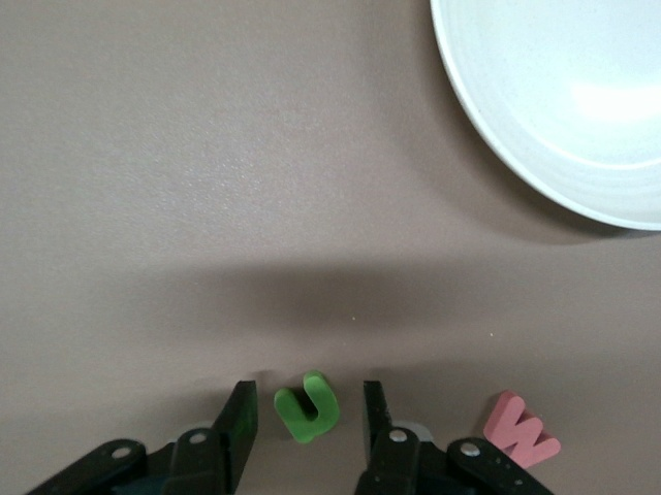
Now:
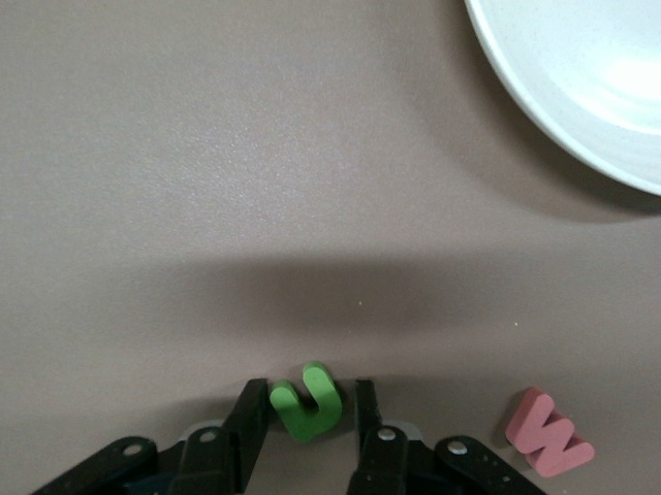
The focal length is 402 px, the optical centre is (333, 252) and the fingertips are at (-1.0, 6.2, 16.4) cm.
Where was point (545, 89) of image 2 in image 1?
[513, 129]
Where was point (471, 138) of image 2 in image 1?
[449, 172]
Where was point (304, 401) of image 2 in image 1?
[304, 406]
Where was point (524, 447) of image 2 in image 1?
[499, 442]
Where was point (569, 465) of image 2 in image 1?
[539, 458]
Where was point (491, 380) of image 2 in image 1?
[470, 384]
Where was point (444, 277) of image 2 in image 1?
[428, 294]
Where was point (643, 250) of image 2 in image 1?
[601, 268]
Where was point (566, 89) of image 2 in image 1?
[531, 129]
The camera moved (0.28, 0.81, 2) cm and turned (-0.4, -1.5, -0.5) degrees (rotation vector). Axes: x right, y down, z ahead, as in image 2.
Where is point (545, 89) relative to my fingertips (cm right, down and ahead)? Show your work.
Match in image 1: (513, 129)
Lens distortion: small
Without the rotation = (513, 129) rotated by (0.4, 1.5, 0.5) degrees = (527, 126)
Shift in y = 126 - 89 = 37 px
Pixels from centre = 126 - 252 = -126 px
Depth = (focal length * move down - pixels from centre * move ahead) / shift = (402 * 0.81 - (-126) * 2) / 37 = (325.62 - (-252)) / 37 = 577.62 / 37 = 15.6 cm
Right of the camera = (x - centre x) * depth / focal length = (545 - 333) * 15.6 / 402 = 8.2 cm
Down from the camera = (y - centre y) * depth / focal length = (89 - 252) * 15.6 / 402 = -6.3 cm
Offset = (right, down, depth) - fingertips = (8.2, -6.3, 15.6) - (-1.0, 6.2, 16.4) = (9.2, -12.5, -0.8) cm
Between the fingers? no
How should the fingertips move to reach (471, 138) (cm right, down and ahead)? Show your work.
Match in image 1: (449, 172)
Lens distortion: small
Without the rotation = (449, 172) rotated by (0.4, 1.5, 0.5) degrees = (461, 169)
Shift in y = 169 - 138 = 31 px
Pixels from centre = 169 - 252 = -83 px
Depth = (focal length * move down - pixels from centre * move ahead) / shift = (402 * 0.81 - (-83) * 2) / 31 = (325.62 - (-166)) / 31 = 491.62 / 31 = 15.9 cm
Right of the camera = (x - centre x) * depth / focal length = (471 - 333) * 15.9 / 402 = 5.5 cm
Down from the camera = (y - centre y) * depth / focal length = (138 - 252) * 15.9 / 402 = -4.5 cm
Offset = (right, down, depth) - fingertips = (5.5, -4.5, 15.9) - (-1.0, 6.2, 16.4) = (6.5, -10.7, -0.5) cm
Between the fingers? no
